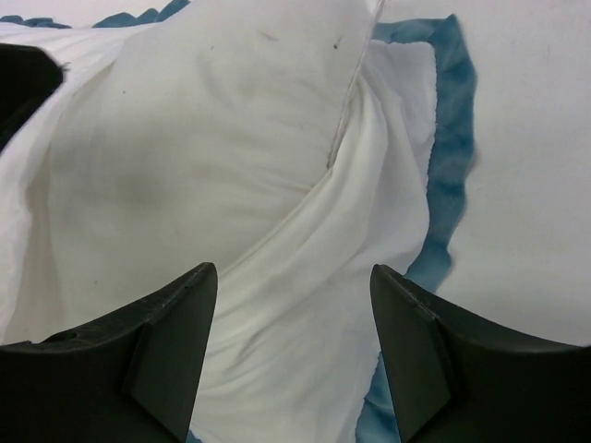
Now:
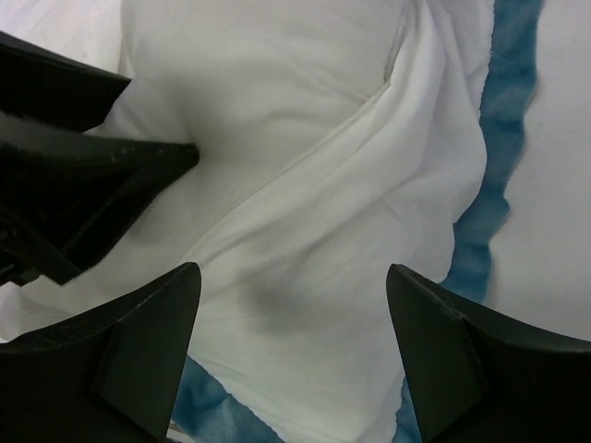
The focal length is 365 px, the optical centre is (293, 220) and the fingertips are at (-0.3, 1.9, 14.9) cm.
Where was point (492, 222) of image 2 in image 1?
[437, 273]
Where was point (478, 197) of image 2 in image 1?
[422, 253]
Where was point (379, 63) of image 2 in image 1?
[322, 154]
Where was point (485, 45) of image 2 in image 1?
[431, 118]
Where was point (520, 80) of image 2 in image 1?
[460, 149]
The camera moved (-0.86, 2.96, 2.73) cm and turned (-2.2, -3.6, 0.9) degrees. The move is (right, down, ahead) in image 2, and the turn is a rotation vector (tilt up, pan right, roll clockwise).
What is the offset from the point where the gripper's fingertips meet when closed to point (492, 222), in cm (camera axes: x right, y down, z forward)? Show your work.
Same point in image 1: (437, 273)
Lens distortion: small
Without the rotation = (437, 273) rotated by (2.2, 3.6, -0.9) degrees = (464, 258)
Disparity in y = 258 - 222 = 36 px
Pixels from centre = 258 - 220 = 38 px
Depth = (focal length * move down - pixels from centre * move ahead) / disparity = (365 * 2.96 - 38 * 2.73) / 36 = (1080.4 - 103.74) / 36 = 976.66 / 36 = 27.1 cm
Right of the camera = (x - centre x) * depth / focal length = (492 - 293) * 27.1 / 365 = 14.8 cm
Down from the camera = (y - centre y) * depth / focal length = (222 - 220) * 27.1 / 365 = 0.1 cm
From the fingertips = (right, down, depth) - fingertips = (14.8, 0.1, 27.1) - (-0.3, 1.9, 14.9) = (15.1, -1.8, 12.2) cm
Is that point where the fingertips would close? no
